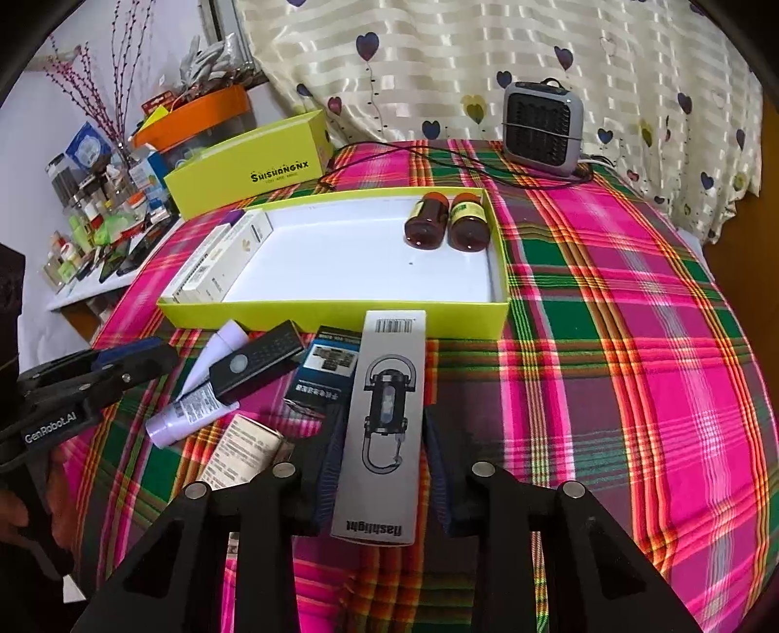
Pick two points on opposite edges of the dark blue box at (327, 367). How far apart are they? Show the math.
True size ~ 5.5 cm
Edge pixels: (305, 414), (346, 330)
Size in pixels = sqrt((346 - 305)**2 + (414 - 330)**2) = 93 px
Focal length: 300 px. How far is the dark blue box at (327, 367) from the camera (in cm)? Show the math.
Distance from the camera = focal length * true size / size in pixels = 300 * 5.5 / 93 = 17.7 cm
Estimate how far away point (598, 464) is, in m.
0.121
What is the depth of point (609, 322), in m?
0.174
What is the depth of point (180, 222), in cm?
42.9
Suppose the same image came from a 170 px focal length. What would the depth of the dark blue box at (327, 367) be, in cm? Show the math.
Distance from the camera = focal length * true size / size in pixels = 170 * 5.5 / 93 = 10.1 cm
